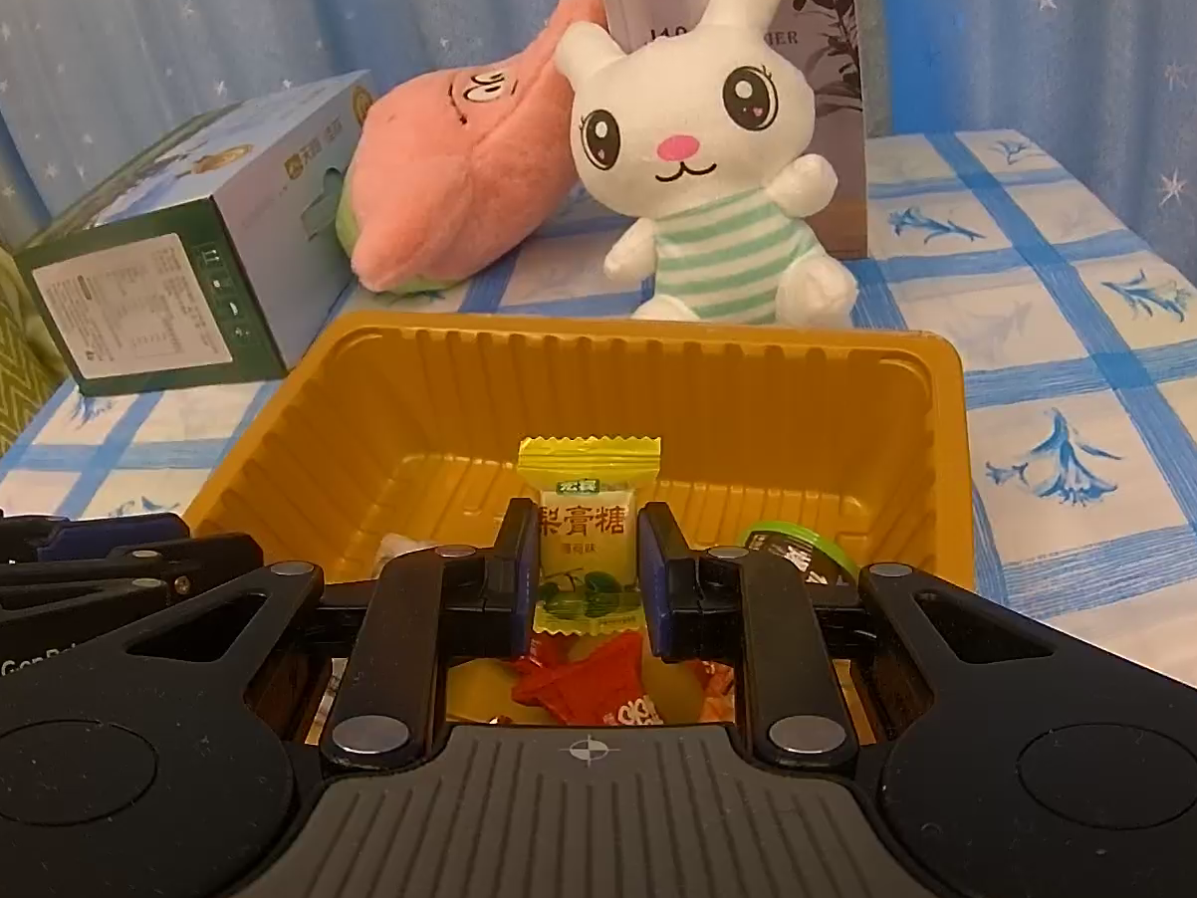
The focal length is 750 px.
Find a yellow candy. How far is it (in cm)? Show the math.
Location: (588, 530)
Edges: (584, 636), (589, 436)
Apparent size = sqrt((589 - 584)^2 + (636 - 436)^2) = 200 px
Actual size ≈ 4.1 cm
Depth = focal length * actual size / apparent size = 750 * 4.1 / 200 = 15.4 cm
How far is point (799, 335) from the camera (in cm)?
26.9
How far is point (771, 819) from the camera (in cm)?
4.7
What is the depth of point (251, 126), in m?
0.507
